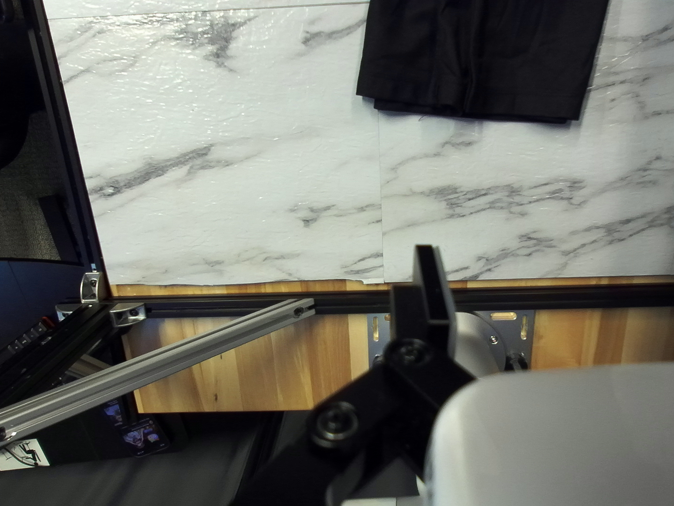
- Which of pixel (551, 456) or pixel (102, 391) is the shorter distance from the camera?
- Pixel (551, 456).
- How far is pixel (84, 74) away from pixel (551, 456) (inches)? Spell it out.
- Twenty-one inches.
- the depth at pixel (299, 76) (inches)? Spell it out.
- Nineteen inches.
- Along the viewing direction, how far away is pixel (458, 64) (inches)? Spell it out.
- Seventeen inches.
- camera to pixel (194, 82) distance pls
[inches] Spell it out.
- Nineteen inches.
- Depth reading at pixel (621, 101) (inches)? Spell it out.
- Eighteen inches.
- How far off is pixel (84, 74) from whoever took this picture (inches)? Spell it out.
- Nineteen inches.
